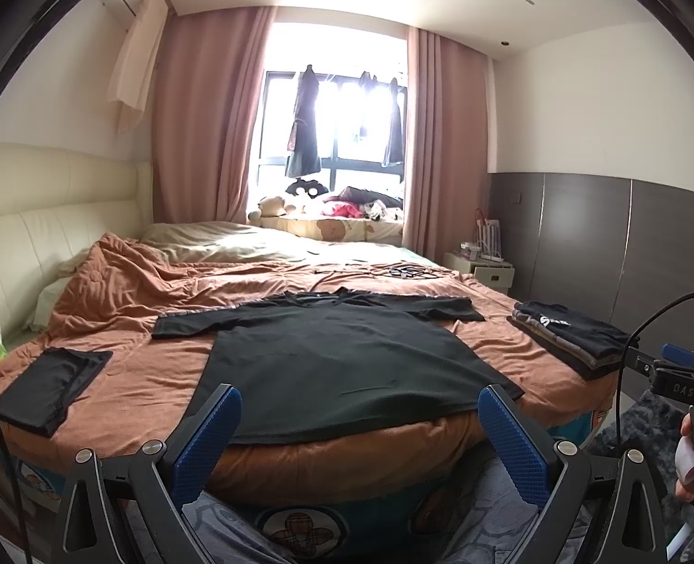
[request] Checking: how far is the surface at <328, 224> from my camera right now?
[reply] 2.01 metres.
[request] Give me the range from the camera to the surface at <247, 403>.
[reply] 0.39 metres.
[request] Is the surface at <456, 339> farther from the camera than the surface at <383, 209>, or is it the other way around?
[reply] The surface at <383, 209>.
[request] how far is it the surface at <383, 209> to the surface at <328, 224>
[reply] 0.50 metres.
[request] Measure how far the surface at <456, 339> and the surface at <247, 403> are from each other.
[reply] 0.48 metres.
[request] Let me know whether the surface at <211, 125> is farther from the camera than 4 metres. Reply YES or NO.
[reply] NO.
